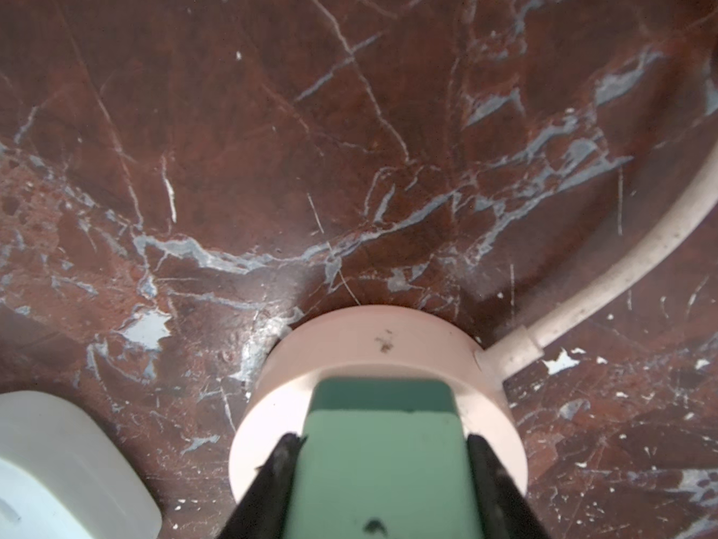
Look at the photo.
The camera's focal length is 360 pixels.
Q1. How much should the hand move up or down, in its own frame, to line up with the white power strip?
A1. 4.3cm down.

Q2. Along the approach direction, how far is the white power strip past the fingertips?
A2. About 1.9cm.

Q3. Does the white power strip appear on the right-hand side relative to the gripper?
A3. No.

